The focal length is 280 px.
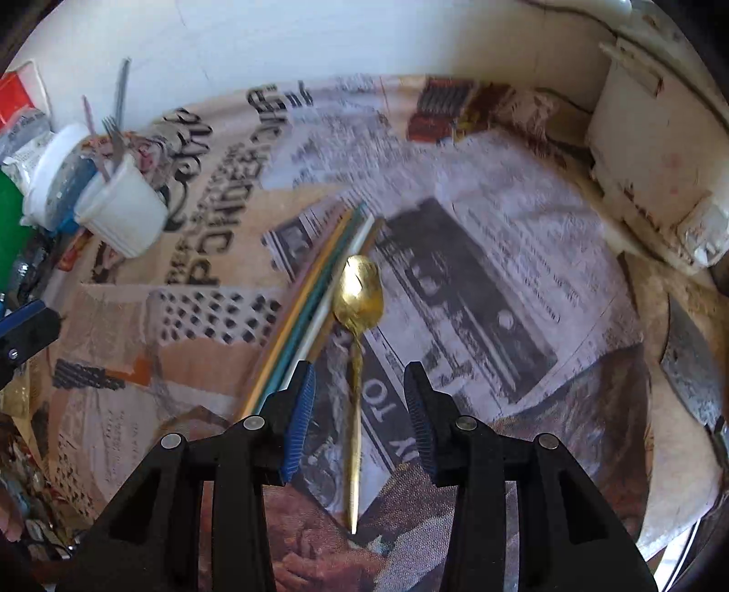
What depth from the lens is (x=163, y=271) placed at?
0.767 feet

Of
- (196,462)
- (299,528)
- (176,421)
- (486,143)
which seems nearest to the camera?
(196,462)

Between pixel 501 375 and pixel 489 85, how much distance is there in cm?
33.1

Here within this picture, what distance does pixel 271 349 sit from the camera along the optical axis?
18.7 centimetres

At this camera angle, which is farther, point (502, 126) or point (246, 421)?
point (502, 126)

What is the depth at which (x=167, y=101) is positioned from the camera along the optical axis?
27.5 cm

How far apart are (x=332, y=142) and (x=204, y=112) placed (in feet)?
0.666

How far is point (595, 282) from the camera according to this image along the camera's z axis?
18.0 cm

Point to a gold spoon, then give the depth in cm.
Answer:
[357, 309], 17.7 cm

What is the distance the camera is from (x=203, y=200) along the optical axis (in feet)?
0.879

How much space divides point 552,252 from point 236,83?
0.428m

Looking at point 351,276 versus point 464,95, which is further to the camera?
point 464,95

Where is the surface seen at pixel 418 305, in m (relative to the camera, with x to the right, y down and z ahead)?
(0.042, 0.003, 0.190)

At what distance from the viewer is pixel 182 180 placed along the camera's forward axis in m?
0.294

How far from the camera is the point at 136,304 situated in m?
0.222

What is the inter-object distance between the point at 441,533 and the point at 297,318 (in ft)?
0.588

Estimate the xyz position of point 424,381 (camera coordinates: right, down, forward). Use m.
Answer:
(0.026, 0.031, 0.102)

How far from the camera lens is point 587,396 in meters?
0.147
